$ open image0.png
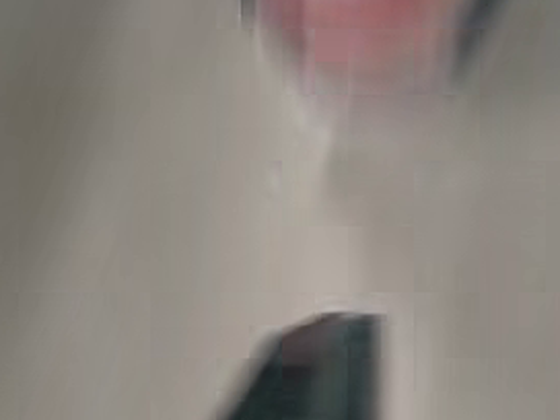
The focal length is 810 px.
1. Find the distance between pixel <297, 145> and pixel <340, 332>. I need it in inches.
6.8 inches
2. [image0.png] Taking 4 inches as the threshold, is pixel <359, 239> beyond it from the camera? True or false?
True
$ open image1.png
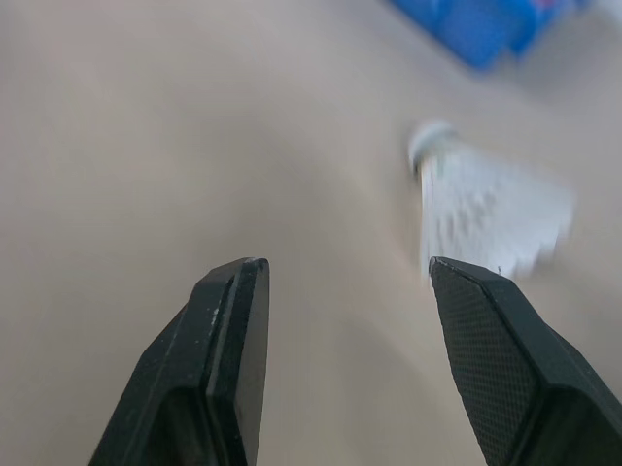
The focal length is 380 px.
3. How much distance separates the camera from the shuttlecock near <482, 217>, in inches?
7.2 inches
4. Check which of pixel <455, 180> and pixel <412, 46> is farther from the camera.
Pixel <412, 46>
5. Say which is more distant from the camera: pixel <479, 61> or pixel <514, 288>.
Pixel <479, 61>
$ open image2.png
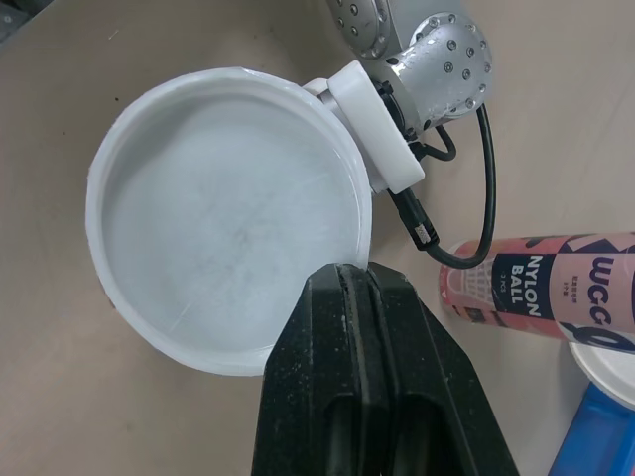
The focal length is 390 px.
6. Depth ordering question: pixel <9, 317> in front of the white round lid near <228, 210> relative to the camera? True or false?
False
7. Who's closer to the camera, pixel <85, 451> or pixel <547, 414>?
Pixel <85, 451>
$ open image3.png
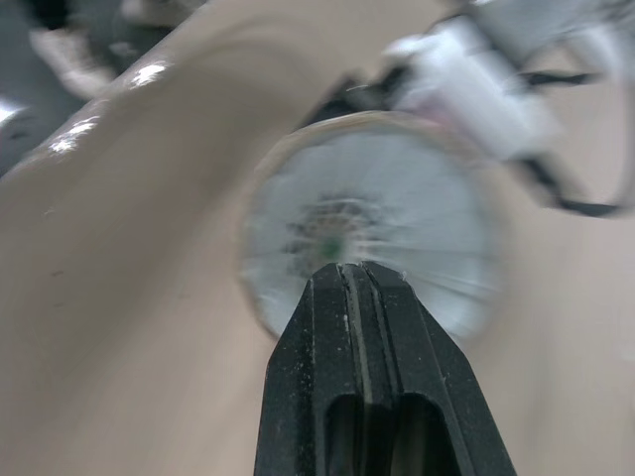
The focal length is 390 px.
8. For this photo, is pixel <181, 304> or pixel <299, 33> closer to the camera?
Pixel <181, 304>
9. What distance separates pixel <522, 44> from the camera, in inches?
5.6 inches
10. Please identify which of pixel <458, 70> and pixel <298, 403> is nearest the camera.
Pixel <298, 403>
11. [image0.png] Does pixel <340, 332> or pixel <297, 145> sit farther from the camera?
Pixel <297, 145>
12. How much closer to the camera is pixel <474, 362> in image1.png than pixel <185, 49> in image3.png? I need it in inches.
6.9 inches
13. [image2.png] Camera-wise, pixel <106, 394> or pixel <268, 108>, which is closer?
Pixel <268, 108>
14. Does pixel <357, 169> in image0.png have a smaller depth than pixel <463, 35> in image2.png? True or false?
False
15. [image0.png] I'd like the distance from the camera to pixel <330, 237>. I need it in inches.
9.5 inches
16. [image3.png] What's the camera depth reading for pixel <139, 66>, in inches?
9.3 inches
